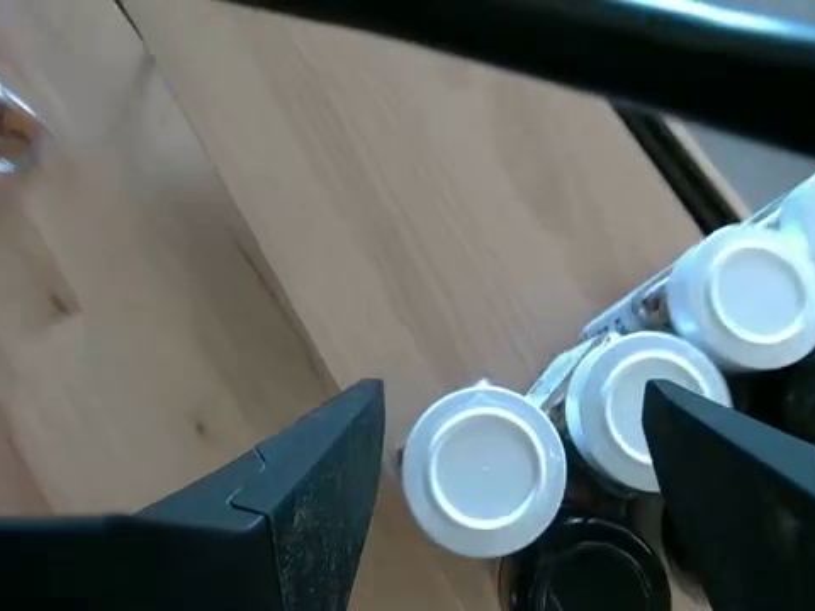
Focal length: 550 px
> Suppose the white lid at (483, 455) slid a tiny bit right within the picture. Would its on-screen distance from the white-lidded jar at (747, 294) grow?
no
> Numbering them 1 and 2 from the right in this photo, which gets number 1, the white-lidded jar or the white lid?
the white-lidded jar
